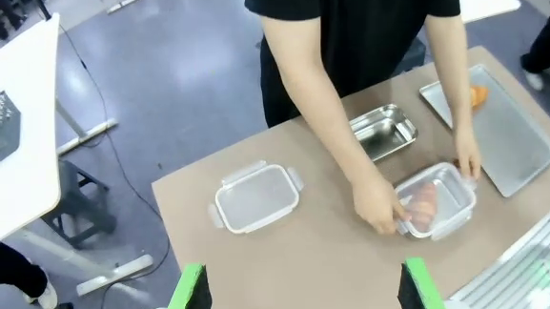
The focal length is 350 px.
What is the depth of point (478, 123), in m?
0.933
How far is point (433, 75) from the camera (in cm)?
102.2
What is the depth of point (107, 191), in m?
1.802
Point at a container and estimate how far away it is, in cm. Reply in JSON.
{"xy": [259, 195], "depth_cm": 82.7}
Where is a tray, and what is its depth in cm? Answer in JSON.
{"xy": [384, 131], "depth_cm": 92.2}
